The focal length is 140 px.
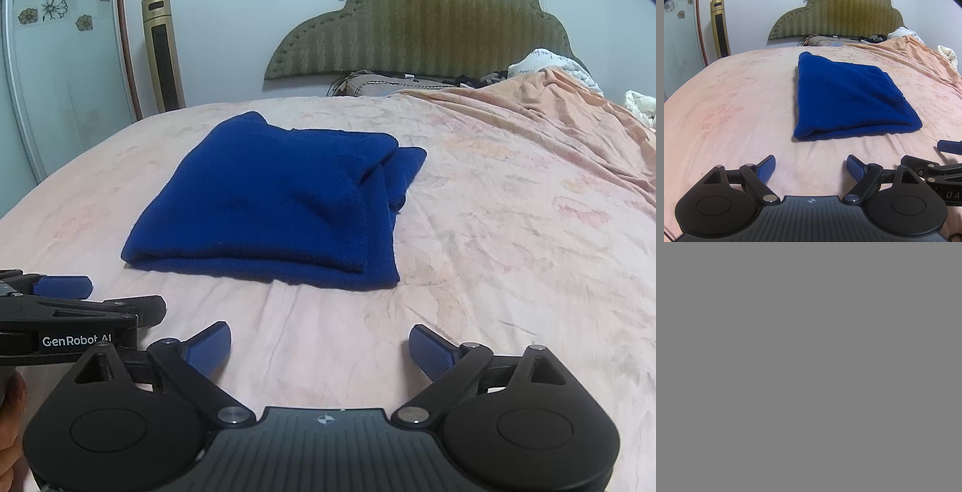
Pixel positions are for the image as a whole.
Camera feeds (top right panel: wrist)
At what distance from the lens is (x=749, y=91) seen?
0.286 m

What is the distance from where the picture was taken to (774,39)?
1185mm

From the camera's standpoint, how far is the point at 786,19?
1063 mm

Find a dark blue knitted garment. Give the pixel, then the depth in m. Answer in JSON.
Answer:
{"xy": [846, 96], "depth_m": 0.209}

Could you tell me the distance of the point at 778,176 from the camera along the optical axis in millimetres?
144

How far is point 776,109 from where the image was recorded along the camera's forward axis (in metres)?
0.235

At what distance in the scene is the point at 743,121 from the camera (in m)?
0.212

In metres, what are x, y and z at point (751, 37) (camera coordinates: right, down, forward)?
(-0.596, -0.857, 1.108)

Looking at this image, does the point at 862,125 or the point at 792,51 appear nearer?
the point at 862,125

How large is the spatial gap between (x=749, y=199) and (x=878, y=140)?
179mm

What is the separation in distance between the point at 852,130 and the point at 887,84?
0.134m

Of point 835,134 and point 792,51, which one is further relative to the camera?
point 792,51

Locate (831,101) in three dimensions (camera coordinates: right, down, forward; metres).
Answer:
(0.029, -0.032, 0.203)

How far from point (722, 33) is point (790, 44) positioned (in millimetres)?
704

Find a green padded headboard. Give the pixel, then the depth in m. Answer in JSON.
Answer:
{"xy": [837, 16], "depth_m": 1.136}

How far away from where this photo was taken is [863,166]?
106 millimetres

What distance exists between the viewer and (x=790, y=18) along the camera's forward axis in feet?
3.475

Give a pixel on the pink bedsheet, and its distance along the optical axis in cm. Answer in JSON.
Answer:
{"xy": [738, 111], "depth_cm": 23.1}

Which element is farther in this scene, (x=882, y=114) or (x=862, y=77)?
(x=862, y=77)

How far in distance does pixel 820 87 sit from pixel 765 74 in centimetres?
20.9
